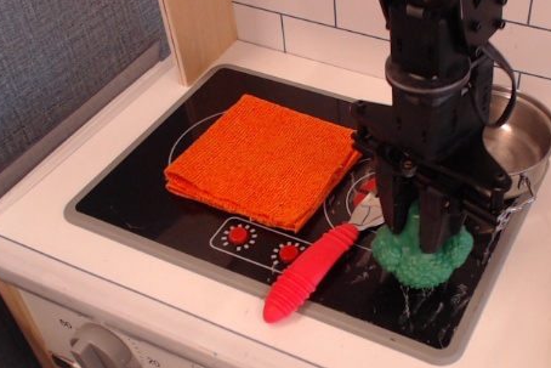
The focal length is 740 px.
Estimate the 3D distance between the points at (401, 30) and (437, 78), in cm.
2.6
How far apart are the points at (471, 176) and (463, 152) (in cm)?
1.8
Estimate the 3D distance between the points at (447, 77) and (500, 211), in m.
0.073
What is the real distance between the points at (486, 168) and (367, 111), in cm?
7.6
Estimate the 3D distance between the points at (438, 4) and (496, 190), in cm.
9.1
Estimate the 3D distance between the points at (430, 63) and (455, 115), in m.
0.039
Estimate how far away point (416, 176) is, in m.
0.390
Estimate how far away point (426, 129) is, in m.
0.352
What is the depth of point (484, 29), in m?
0.329
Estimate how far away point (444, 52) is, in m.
0.323
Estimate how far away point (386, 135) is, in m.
0.380
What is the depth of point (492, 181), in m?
0.351
